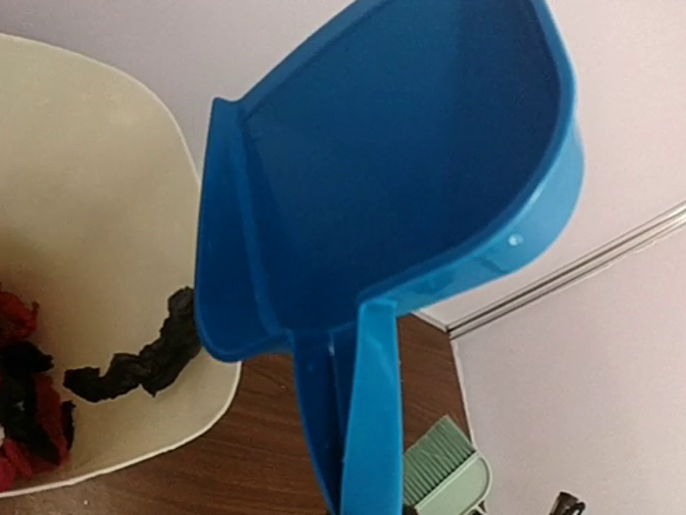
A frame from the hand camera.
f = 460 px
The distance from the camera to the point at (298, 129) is 14.1 centimetres.
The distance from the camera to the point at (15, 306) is 33.6 centimetres.
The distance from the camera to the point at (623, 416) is 72.1 centimetres.
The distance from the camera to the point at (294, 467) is 51.6 centimetres.
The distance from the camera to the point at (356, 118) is 12.4 centimetres.
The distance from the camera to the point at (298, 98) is 14.5 centimetres.
